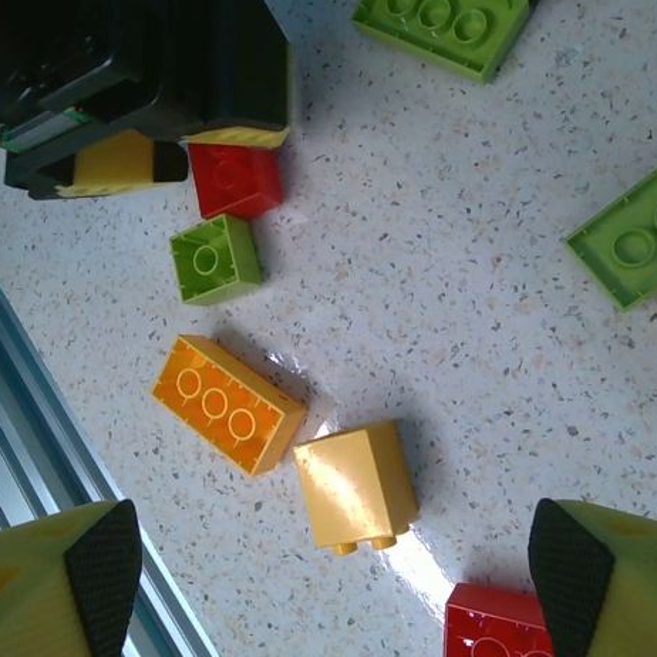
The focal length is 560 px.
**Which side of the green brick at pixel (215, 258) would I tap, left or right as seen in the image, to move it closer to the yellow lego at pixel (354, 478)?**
left

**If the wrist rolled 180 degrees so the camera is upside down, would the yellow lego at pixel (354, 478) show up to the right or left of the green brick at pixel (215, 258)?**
left

